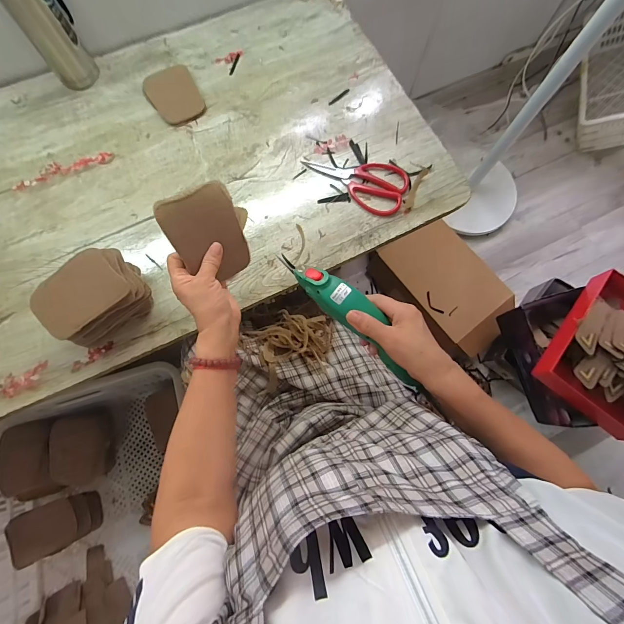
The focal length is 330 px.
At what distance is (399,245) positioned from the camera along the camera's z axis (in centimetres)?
101.8

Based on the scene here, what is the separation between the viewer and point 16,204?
56.2cm

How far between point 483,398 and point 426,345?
85 mm

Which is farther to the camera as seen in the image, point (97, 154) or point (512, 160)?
point (512, 160)

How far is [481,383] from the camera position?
103.9 centimetres

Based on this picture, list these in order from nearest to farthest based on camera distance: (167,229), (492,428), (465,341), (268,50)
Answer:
(492,428) < (167,229) < (268,50) < (465,341)

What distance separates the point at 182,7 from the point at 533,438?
93.3 centimetres

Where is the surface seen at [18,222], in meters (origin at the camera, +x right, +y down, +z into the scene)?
(-0.499, -0.153, 0.553)

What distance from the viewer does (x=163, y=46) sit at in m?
0.665

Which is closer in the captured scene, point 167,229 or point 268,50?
point 167,229

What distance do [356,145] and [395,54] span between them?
710 millimetres

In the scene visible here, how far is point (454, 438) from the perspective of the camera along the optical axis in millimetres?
302

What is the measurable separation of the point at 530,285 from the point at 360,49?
0.894 meters

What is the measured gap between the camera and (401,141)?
0.614 m

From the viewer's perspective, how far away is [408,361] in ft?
1.191

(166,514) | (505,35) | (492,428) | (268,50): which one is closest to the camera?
(166,514)

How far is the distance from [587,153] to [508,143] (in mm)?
591

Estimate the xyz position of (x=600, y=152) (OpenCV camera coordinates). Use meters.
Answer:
(1.105, -0.612, 1.247)

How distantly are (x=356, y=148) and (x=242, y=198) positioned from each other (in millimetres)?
234

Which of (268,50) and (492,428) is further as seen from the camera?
(268,50)

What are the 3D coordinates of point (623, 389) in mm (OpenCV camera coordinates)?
(676, 169, 706)

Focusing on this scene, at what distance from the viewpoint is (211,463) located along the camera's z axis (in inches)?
14.00

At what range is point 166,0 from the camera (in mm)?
624
